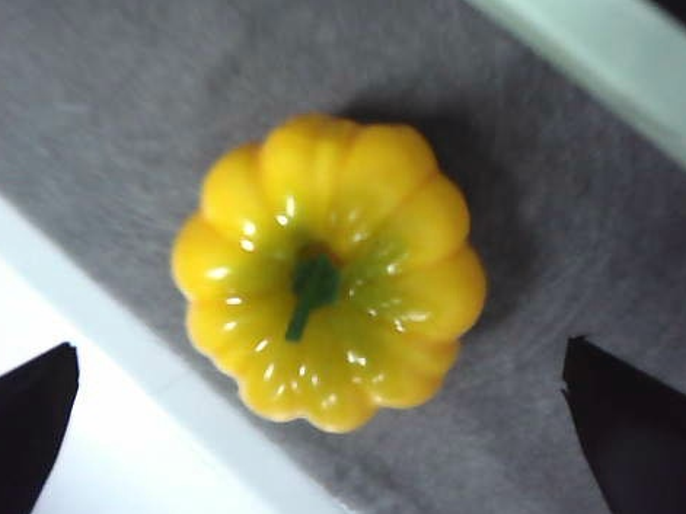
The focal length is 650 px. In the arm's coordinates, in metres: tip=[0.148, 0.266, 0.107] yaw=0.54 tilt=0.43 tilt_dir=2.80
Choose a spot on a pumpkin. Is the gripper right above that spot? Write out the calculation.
Pumpkin: at (326, 270)
Spot straight below the gripper: (372, 316)
Gap right in the image ≈ -0.011 m
Gap up in the image ≈ 0.011 m
Image right, in the arm's axes = (cos(yaw), sin(yaw)) = (cos(0.54), sin(0.54)) = (0.858, 0.514)
Image up, in the arm's axes = (-sin(yaw), cos(yaw)) = (-0.514, 0.858)
Move = gap right · image right + gap up · image up = -0.011 · (0.858, 0.514) + 0.011 · (-0.514, 0.858) = (-0.015, 0.004) m
Goal = tip + move = (0.148, 0.266) + (-0.015, 0.004) = (0.133, 0.270) m
Length of the move = √((-0.015)² + 0.004²) = 0.016 m
Lined up (within 0.02 m)? 0.016 < 0.02, so yes
